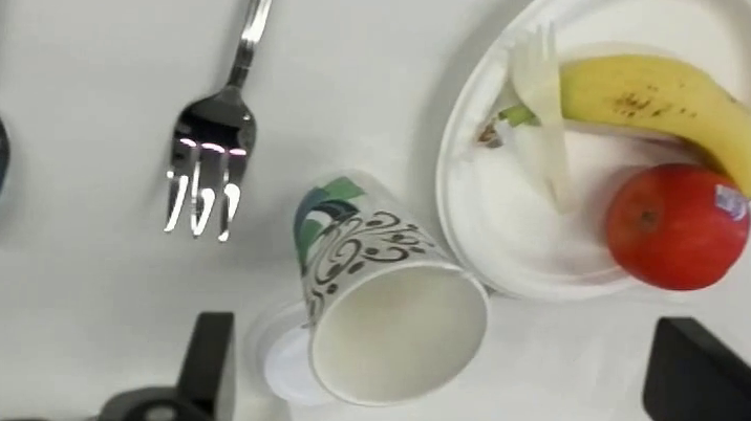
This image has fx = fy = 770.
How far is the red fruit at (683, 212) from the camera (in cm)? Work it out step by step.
Actual span ≈ 7.6 cm
Edge pixels: (647, 284), (706, 168)
Apparent span = √((706 - 647)² + (284 - 168)²) = 130 px
Depth = focal length · actual span / apparent span = 770 · 7.6 / 130 = 45.0 cm
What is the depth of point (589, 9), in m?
0.407
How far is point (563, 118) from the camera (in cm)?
44.6
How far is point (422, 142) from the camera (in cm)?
43.6
